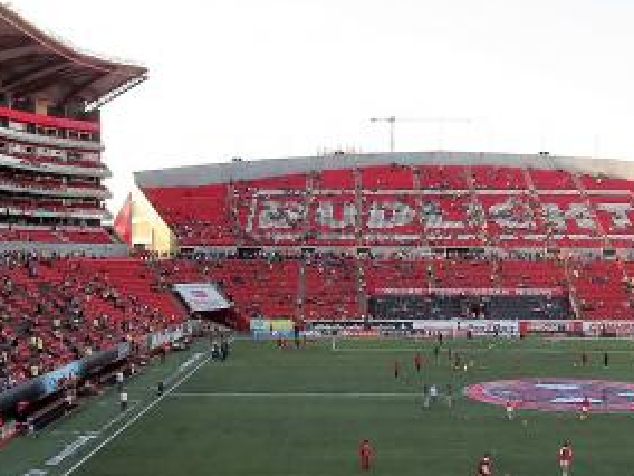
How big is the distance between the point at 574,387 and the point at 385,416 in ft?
43.4

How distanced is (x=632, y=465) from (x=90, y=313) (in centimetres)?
3713

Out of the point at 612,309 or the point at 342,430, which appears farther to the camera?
the point at 612,309

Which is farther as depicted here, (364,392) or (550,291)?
(550,291)

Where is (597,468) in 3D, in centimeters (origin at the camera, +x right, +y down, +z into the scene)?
(904, 742, 2676)

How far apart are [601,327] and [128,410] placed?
46.9 m

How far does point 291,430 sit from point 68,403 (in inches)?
433

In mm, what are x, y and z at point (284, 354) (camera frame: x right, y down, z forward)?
(-2183, 7938, 57259)

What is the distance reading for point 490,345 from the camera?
2472 inches

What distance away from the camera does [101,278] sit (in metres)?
65.2

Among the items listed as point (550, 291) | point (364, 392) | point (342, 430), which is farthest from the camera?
point (550, 291)

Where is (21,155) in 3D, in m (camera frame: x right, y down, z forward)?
(-27.92, -7.72, 80.96)

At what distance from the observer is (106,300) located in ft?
198

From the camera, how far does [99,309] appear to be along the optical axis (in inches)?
2240

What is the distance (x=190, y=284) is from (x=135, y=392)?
33915mm

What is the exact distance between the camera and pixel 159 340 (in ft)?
189

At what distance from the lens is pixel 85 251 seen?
75555 mm

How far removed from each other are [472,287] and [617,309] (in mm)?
13049

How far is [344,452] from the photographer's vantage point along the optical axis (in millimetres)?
29182

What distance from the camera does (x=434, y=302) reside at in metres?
76.1

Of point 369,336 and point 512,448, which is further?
point 369,336

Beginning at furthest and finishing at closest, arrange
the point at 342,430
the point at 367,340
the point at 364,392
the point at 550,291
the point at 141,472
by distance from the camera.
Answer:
the point at 550,291 > the point at 367,340 > the point at 364,392 > the point at 342,430 > the point at 141,472

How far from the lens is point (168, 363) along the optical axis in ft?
172
